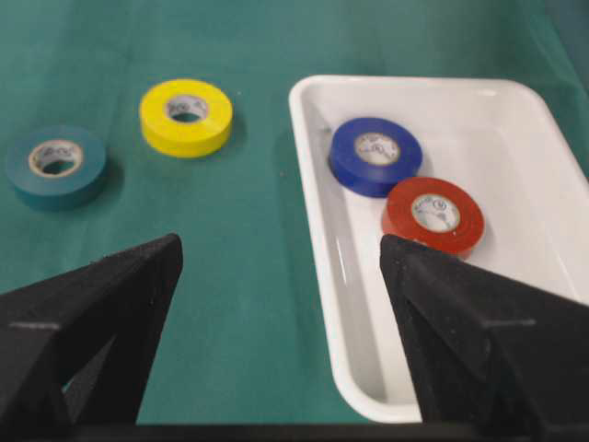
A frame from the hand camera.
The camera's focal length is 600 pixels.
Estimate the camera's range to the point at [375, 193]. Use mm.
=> Maybe 458 mm.
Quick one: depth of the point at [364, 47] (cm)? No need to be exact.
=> Close to 58 cm.
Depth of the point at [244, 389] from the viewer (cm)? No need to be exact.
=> It's about 36 cm away.
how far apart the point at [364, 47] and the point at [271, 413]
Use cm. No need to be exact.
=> 37 cm
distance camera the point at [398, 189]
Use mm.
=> The camera is 445 mm from the point at [398, 189].
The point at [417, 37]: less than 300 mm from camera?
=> No
